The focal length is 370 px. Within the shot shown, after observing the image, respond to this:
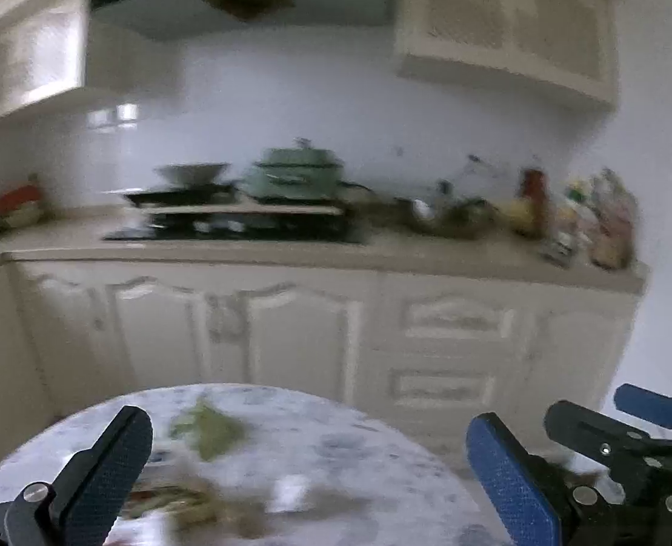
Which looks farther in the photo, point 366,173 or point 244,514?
point 366,173

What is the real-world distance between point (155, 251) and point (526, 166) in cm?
134.7

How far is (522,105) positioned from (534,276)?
30.50 inches

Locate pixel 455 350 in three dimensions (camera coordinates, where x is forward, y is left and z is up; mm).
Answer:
(1027, -333, -209)

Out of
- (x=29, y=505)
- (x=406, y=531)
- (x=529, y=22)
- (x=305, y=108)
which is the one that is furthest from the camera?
(x=305, y=108)

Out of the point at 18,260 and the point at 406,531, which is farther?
the point at 18,260

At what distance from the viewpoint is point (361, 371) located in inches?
41.42

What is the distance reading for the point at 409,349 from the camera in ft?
3.38

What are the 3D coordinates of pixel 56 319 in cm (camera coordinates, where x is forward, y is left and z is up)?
(102.2, 91.0, -13.1)

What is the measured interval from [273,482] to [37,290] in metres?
1.15

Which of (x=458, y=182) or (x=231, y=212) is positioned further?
(x=458, y=182)

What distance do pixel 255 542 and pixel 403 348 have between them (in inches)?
32.29

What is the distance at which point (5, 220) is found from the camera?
1.22 metres

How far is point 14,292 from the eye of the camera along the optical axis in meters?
0.94

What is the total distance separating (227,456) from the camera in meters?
0.34

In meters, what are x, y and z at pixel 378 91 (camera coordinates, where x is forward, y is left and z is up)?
(1.303, -0.161, 0.663)

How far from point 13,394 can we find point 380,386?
3.938ft

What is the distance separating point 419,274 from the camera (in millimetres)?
958

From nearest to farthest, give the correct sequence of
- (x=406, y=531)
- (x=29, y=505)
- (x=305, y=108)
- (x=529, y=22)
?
(x=29, y=505) < (x=406, y=531) < (x=529, y=22) < (x=305, y=108)

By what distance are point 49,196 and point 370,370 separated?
159.1cm

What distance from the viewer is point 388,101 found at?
1.31 m

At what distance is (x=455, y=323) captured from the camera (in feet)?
3.28

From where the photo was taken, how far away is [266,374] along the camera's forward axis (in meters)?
1.06
